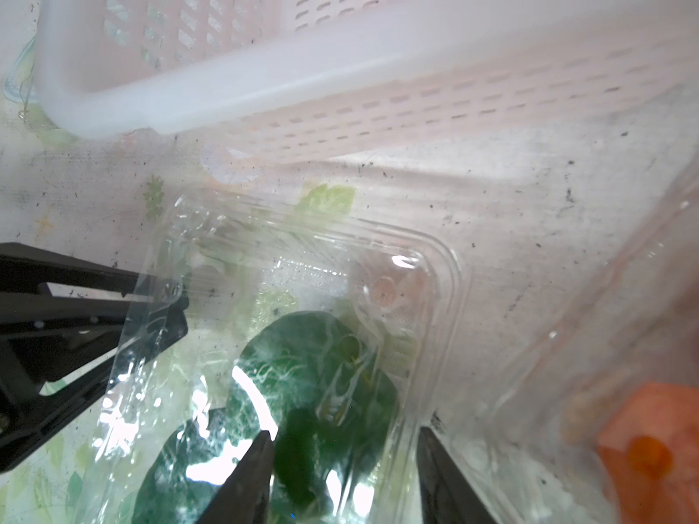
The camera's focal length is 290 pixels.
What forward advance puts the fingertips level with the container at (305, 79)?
2.7 centimetres more.
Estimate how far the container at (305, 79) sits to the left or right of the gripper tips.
That's 1.1 centimetres left.
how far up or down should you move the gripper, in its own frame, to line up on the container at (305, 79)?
That's 9.6 centimetres up, gripper frame.
